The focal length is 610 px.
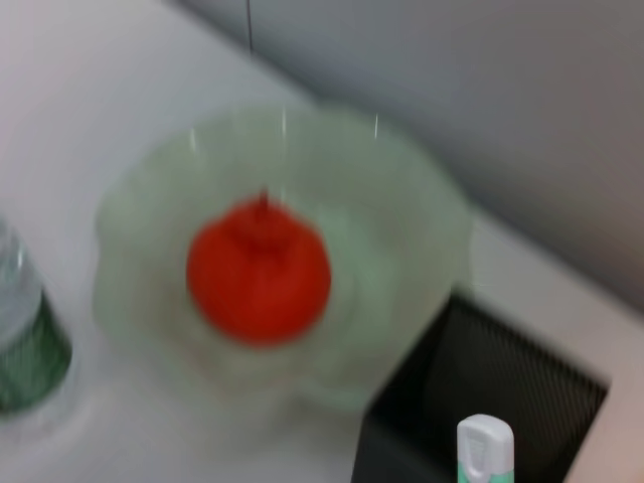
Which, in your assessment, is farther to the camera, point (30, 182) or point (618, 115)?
point (30, 182)

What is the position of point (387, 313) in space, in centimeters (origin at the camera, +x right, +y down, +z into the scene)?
(3.7, 4.4, 37.6)

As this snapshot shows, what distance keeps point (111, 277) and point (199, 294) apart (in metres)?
0.048

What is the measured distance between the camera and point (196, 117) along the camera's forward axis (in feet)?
1.608

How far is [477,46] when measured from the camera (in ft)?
1.280

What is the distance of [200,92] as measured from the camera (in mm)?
510

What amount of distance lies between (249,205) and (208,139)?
0.082 m

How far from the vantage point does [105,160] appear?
45.7cm

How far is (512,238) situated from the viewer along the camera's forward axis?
43.1 cm

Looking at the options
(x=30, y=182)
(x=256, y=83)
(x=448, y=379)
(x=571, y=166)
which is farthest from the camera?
(x=256, y=83)

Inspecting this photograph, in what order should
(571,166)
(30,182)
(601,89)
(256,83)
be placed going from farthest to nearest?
1. (256,83)
2. (30,182)
3. (571,166)
4. (601,89)

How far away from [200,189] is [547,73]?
0.744ft

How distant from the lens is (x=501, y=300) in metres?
0.398

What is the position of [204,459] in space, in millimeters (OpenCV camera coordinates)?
(-65, 114, 324)

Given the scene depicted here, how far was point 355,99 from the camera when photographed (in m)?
0.499

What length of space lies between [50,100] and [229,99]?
0.466 feet

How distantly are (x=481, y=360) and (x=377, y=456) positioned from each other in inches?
2.74

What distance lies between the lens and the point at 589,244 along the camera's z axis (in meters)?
0.421

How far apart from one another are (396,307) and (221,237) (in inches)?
4.54

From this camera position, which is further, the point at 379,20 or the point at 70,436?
the point at 379,20

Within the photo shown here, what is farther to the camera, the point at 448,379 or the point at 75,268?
the point at 75,268

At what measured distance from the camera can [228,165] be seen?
0.407 metres

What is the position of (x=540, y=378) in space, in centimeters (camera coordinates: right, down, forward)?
(9.0, 5.8, 26.2)
